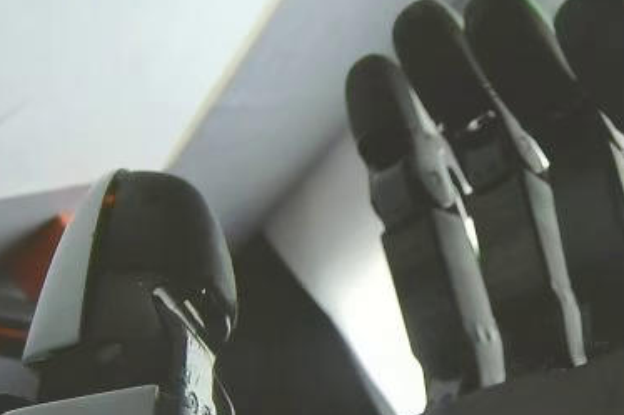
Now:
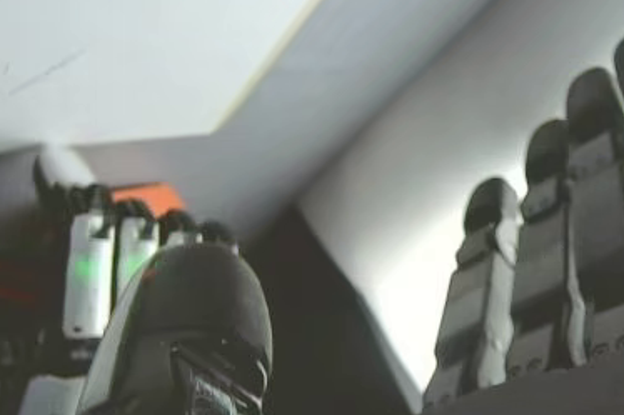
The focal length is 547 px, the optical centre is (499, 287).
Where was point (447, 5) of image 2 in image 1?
[388, 37]
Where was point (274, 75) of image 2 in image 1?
[218, 113]
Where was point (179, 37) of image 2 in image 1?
[116, 86]
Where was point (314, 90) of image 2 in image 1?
[263, 123]
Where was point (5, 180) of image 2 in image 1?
out of view
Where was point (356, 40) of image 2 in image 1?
[298, 75]
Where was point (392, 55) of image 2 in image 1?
[339, 86]
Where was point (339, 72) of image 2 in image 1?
[286, 105]
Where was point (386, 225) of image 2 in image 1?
[348, 247]
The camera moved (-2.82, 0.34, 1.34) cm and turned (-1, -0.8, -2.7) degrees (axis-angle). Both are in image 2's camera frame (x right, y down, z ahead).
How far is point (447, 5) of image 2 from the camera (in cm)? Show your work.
Same point in image 1: (388, 37)
Lens distortion: small
Corrected for the turn = (388, 37) rotated by (1, 0.8, 2.7) degrees = (407, 21)
Shift in x = 407 - 447 = -40 px
Pixels from centre = 407 - 499 = -92 px
Depth = (focal length * move right - pixels from centre * move ahead) / shift = (547 * (-2.82) - (-92) * 1.34) / (-40) = (-1542.54 - (-123.28)) / (-40) = -1419.26 / (-40) = 35.5 cm
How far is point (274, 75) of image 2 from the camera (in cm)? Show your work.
Same point in image 1: (218, 113)
Lens distortion: small
Corrected for the turn = (218, 113) rotated by (1, 0.8, 2.7) degrees = (235, 91)
Shift in x = 235 - 274 = -39 px
Pixels from centre = 235 - 499 = -264 px
Depth = (focal length * move right - pixels from centre * move ahead) / shift = (547 * (-2.82) - (-264) * 1.34) / (-39) = (-1542.54 - (-353.76)) / (-39) = -1188.78 / (-39) = 30.5 cm
